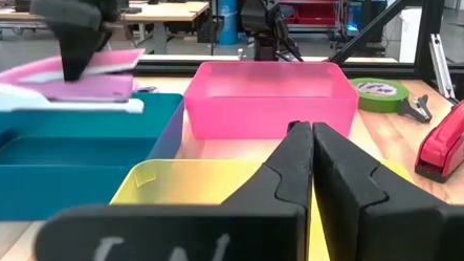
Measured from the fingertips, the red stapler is 36.8 centimetres away.
